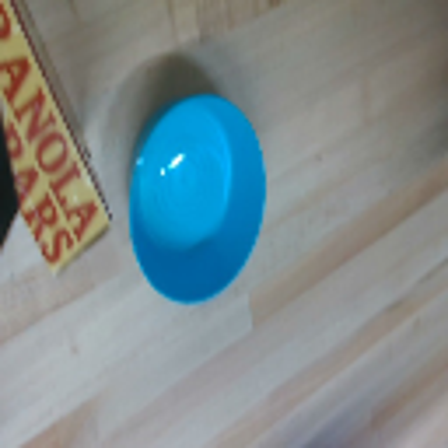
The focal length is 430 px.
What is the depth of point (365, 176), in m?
0.462
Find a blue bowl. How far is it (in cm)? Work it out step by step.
Pixel: (197, 190)
Edge pixels: (131, 199), (264, 199)
Span in the image = 264 - 131 = 133 px
Real span ~ 11.2 cm
Distance from the camera = focal length * real span / span in the image = 430 * 11.2 / 133 = 36.2 cm
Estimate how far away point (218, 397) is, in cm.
45.8
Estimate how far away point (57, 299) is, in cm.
36.0
